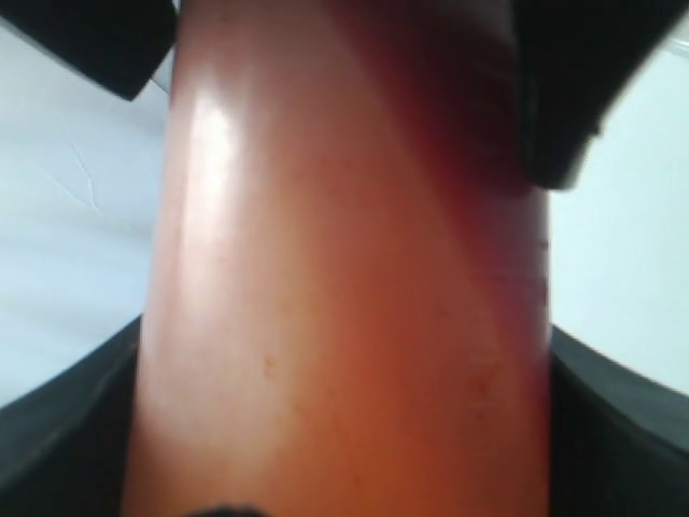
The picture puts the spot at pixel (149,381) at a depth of 8.7 cm.
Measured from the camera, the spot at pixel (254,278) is 7.8 cm away.
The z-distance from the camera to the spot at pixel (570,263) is 36.5 cm.
